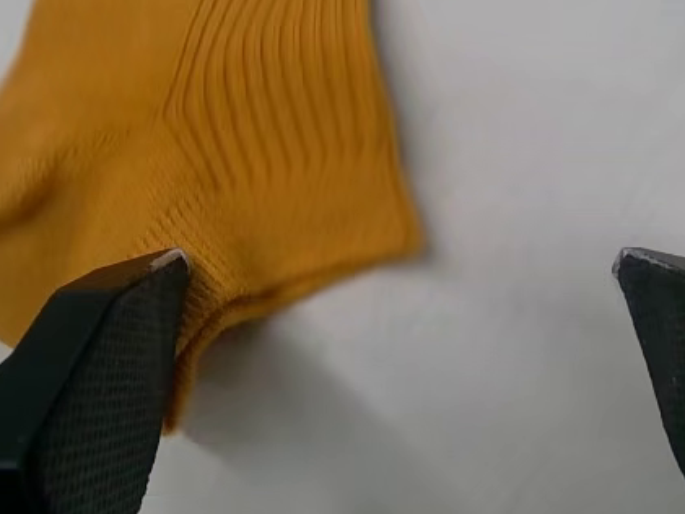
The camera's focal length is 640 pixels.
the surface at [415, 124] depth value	12.1 cm.
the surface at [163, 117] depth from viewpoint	12.3 cm.
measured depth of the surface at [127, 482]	7.9 cm.
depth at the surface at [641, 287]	9.5 cm.
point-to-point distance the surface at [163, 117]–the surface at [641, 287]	9.0 cm.
